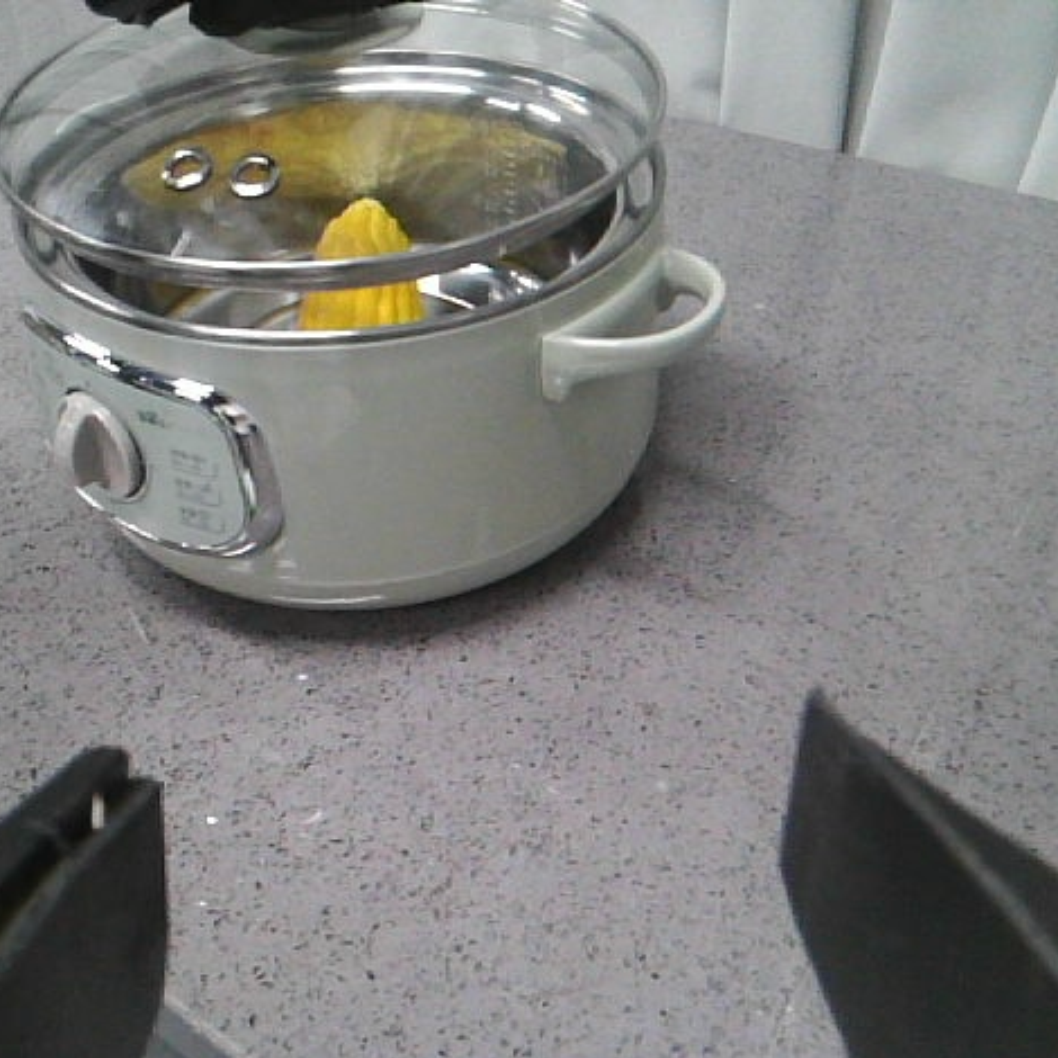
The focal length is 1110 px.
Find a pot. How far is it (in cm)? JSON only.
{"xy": [284, 460], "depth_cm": 35.1}
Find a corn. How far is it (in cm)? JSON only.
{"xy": [365, 230], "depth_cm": 45.7}
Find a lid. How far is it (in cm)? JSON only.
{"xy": [174, 151], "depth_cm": 45.8}
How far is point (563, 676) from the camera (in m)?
0.400
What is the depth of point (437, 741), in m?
0.381
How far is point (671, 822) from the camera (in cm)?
35.5
